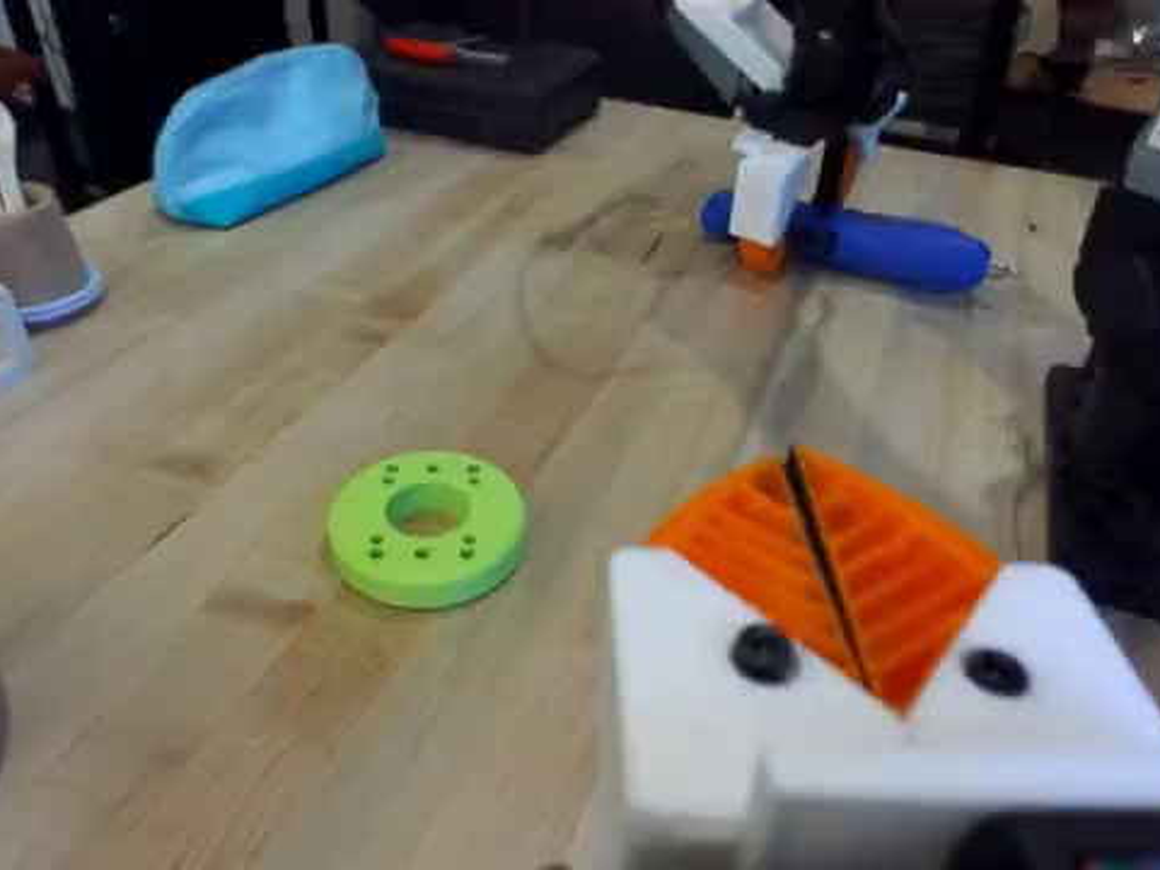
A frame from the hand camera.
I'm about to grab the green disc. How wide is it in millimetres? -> That'd be about 86 mm.
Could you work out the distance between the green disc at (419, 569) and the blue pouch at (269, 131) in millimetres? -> I get 465 mm.
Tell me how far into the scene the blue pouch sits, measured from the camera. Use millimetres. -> Maybe 685 mm.
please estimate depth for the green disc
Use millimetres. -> The green disc sits about 368 mm away.
